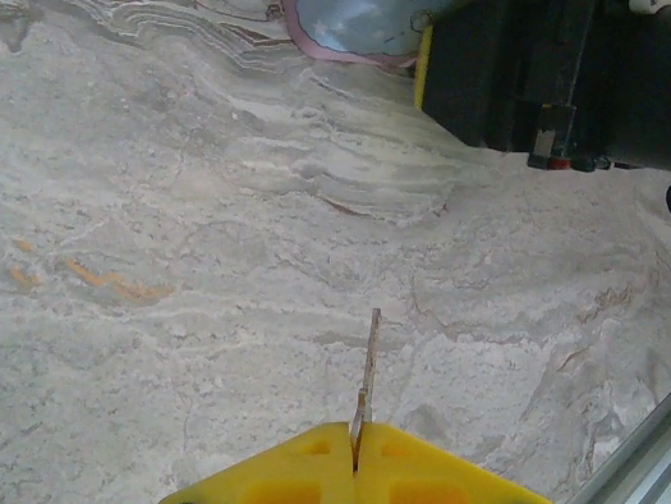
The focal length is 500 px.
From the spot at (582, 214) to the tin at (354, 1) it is 8.6 inches.
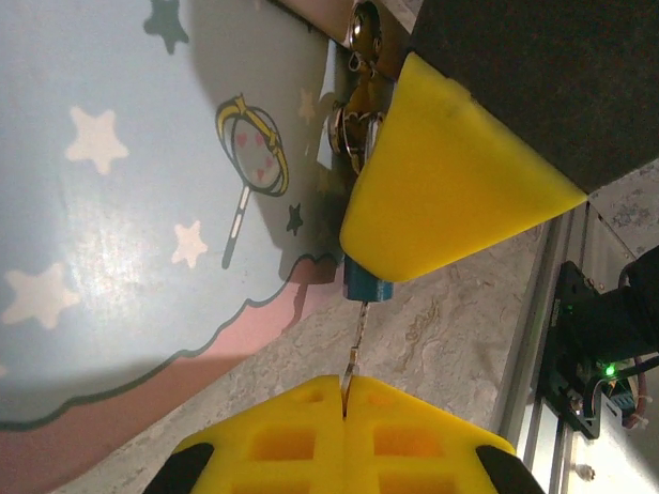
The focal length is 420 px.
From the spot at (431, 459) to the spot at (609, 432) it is 16.6 inches.
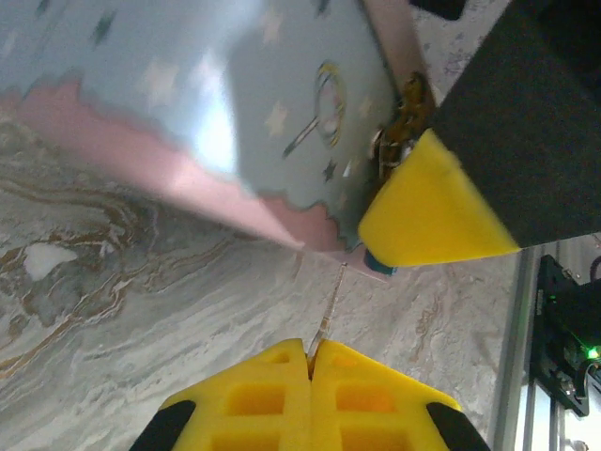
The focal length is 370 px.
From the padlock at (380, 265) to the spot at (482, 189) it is 1.6 inches.
